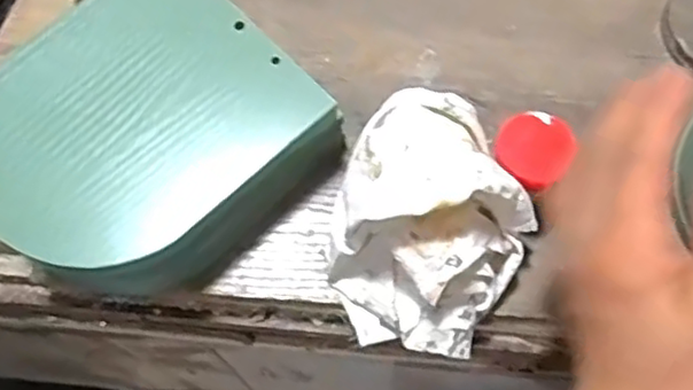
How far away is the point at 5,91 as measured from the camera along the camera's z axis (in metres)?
0.387

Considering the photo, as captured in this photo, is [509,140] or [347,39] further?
[347,39]

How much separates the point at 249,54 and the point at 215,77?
0.074ft

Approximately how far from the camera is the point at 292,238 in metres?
0.432

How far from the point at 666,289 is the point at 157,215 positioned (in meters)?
0.243

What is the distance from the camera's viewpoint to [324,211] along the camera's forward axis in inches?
17.14

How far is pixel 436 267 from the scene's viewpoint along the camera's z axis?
366 mm

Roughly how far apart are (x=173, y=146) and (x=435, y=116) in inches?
5.53

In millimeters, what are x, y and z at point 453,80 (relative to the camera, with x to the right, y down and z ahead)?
(69, -73, 467)

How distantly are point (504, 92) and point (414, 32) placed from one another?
71mm

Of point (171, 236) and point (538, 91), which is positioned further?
point (538, 91)

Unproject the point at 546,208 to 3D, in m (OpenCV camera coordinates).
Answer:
(0.107, 0.007, 0.390)

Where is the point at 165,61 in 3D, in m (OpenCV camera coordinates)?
(-0.100, -0.074, 0.402)

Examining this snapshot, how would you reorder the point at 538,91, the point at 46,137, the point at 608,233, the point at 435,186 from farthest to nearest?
the point at 538,91 → the point at 46,137 → the point at 435,186 → the point at 608,233

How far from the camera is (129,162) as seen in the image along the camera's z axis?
38.6cm

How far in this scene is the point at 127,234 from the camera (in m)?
0.371

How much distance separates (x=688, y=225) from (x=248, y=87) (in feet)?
0.769

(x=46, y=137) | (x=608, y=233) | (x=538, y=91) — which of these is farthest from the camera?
(x=538, y=91)

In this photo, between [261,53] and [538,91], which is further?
[538,91]

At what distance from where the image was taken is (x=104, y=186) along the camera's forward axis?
379 mm

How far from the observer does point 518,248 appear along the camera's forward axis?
0.391m

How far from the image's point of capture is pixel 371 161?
35.7 centimetres

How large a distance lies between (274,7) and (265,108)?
11.7 cm
